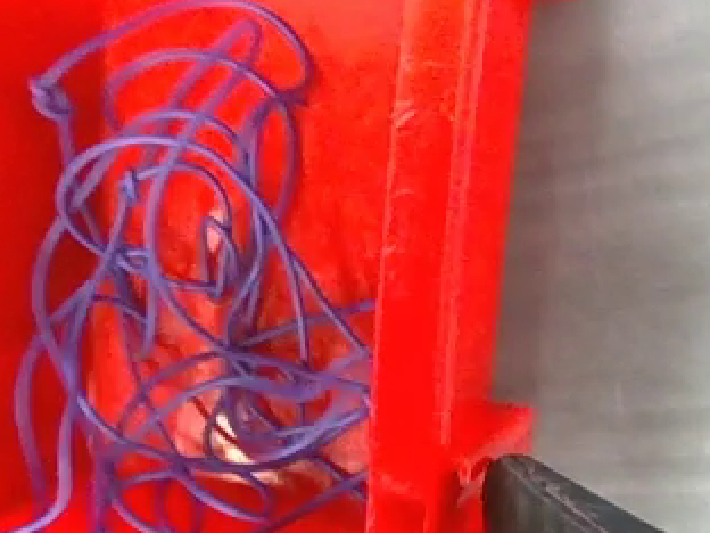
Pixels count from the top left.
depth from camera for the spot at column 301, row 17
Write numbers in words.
Two hundred fourteen millimetres.
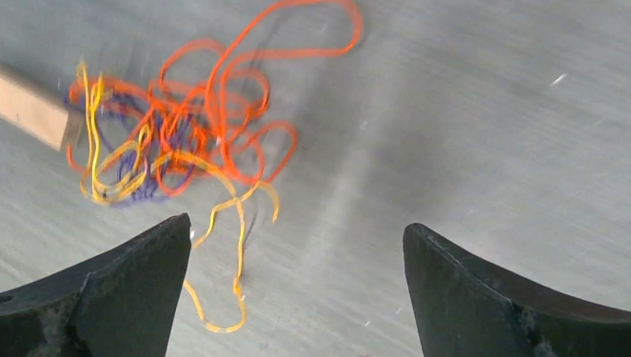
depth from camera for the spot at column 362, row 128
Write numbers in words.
Two hundred fifteen millimetres.
